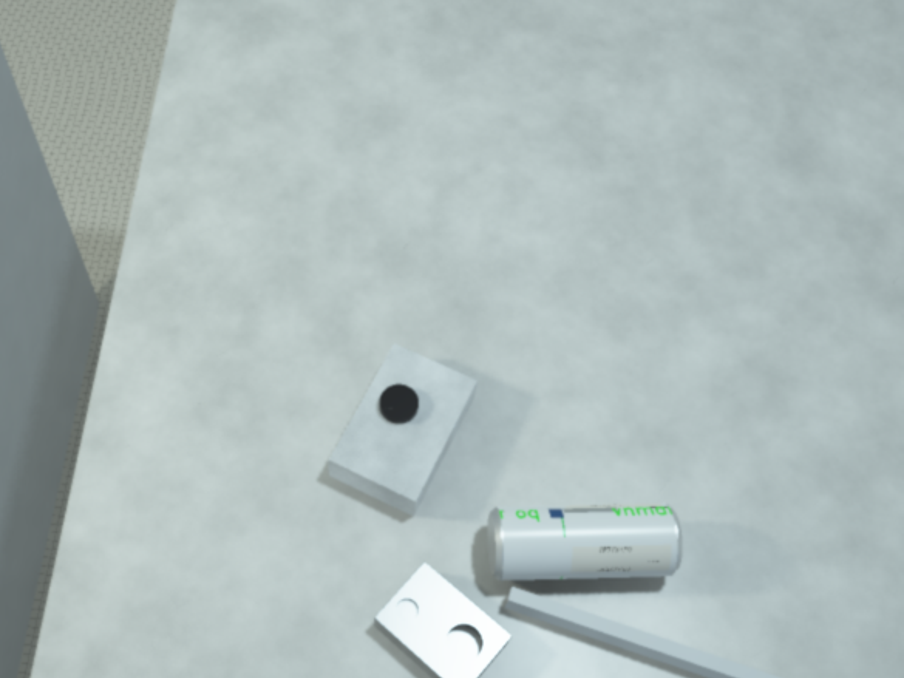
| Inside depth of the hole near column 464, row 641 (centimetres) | 1.3 |
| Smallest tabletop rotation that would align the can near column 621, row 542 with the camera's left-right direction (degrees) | 4 |
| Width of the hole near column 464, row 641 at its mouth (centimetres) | 2.7 |
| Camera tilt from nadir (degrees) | 29 |
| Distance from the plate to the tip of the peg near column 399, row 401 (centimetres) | 0.8 |
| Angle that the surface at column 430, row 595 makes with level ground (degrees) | 0 |
